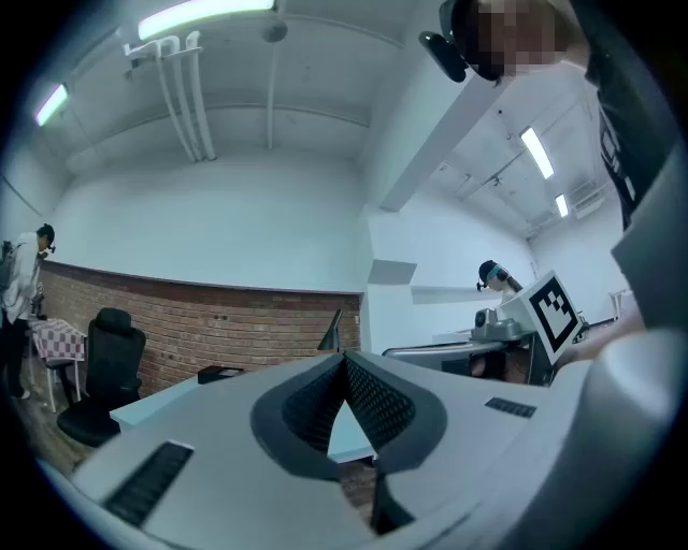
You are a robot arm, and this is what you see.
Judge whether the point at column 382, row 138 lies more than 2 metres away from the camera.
no
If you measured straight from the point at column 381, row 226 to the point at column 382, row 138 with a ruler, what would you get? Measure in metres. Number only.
0.90
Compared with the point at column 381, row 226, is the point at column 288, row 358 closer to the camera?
yes
